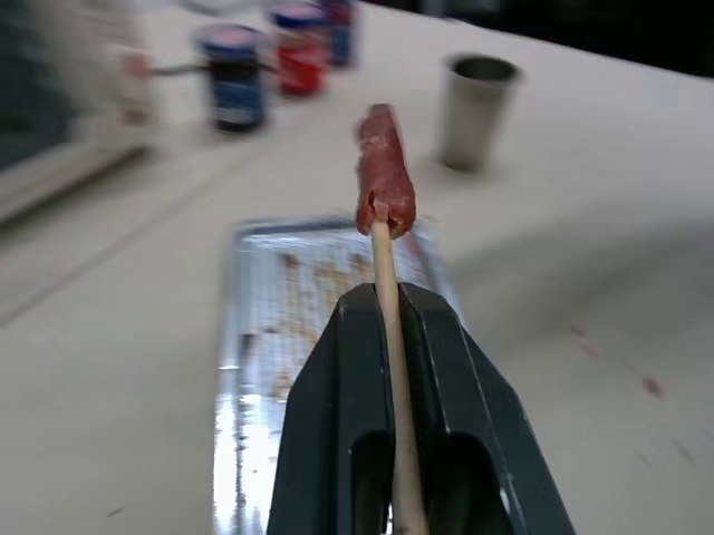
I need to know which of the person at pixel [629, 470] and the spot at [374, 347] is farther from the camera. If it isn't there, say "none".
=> none
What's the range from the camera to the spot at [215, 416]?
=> ~0.204 m
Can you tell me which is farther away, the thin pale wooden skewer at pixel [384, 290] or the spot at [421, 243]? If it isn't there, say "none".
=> The spot at [421, 243]
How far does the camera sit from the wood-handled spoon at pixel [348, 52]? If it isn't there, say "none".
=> none
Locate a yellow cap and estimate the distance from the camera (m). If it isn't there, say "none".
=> none
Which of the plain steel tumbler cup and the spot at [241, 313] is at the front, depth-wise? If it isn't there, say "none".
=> The spot at [241, 313]
